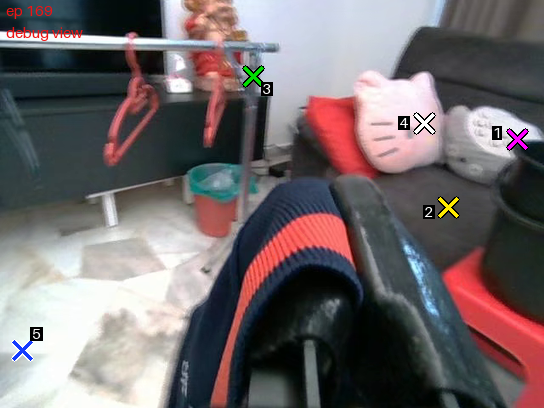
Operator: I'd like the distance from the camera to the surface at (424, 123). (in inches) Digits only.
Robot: 46.2
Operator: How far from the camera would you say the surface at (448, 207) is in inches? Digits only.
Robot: 41.4
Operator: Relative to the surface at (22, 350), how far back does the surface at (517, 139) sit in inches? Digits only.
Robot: 7.0
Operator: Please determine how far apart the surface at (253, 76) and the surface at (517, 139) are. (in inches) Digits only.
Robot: 35.0
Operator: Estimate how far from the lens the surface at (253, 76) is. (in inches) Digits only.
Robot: 32.9
